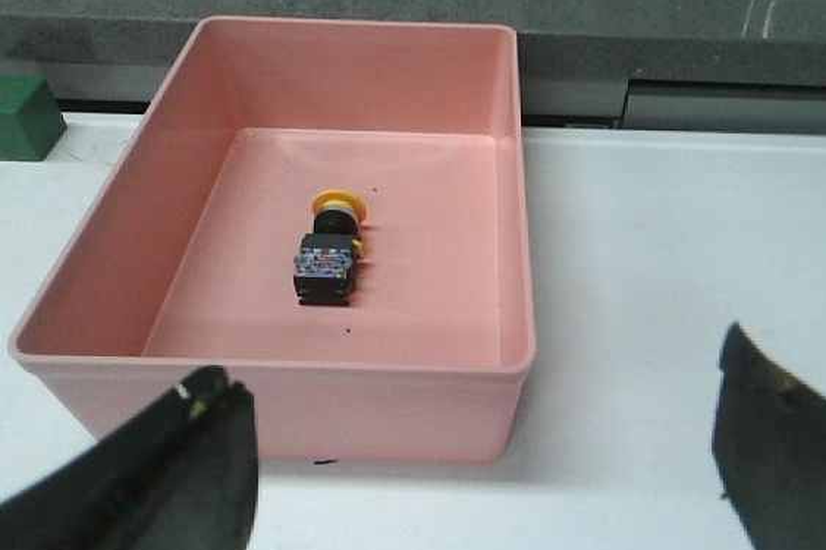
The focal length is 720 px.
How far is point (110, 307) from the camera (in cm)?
40.8
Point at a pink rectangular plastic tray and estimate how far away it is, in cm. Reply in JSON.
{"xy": [272, 113], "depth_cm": 59.8}
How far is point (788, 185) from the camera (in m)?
0.58
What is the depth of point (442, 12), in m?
0.58
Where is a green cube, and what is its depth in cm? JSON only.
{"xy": [31, 115], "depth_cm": 56.1}
